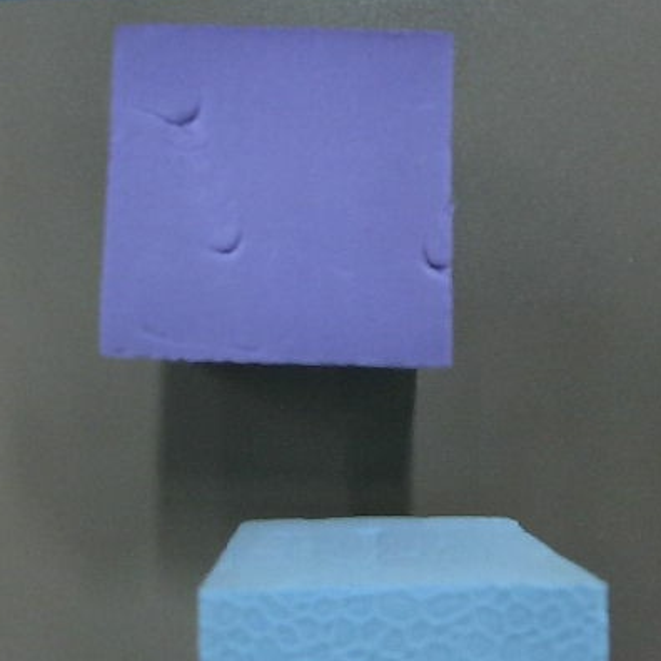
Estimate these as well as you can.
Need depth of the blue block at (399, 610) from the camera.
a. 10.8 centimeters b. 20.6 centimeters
a.
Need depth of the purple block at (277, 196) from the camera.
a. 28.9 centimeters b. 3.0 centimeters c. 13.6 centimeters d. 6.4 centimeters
c.
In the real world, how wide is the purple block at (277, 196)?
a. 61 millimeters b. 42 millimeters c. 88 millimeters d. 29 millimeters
a.
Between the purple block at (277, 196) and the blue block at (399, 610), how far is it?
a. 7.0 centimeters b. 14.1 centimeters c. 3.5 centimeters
a.
